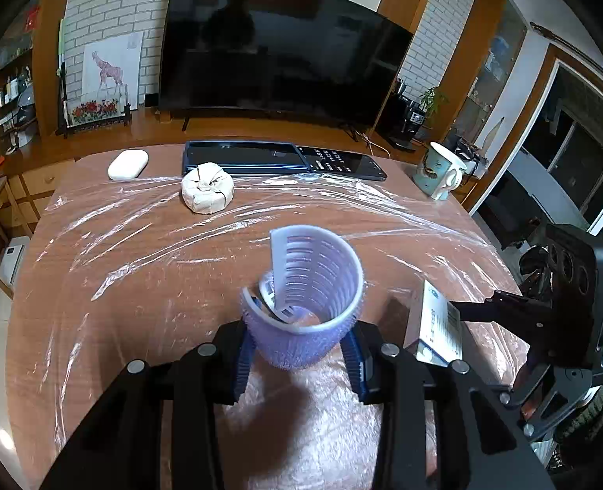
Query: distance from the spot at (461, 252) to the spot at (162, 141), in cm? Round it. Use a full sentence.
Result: The distance separating the spot at (461, 252) and the spot at (162, 141) is roughly 111 cm.
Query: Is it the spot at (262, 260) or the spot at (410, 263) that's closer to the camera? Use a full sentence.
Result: Of the two, the spot at (262, 260) and the spot at (410, 263), the one nearest the camera is the spot at (262, 260).
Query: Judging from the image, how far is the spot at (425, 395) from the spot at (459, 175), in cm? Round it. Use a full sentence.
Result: Measured in 3D, the distance from the spot at (425, 395) to the spot at (459, 175) is 38 cm.
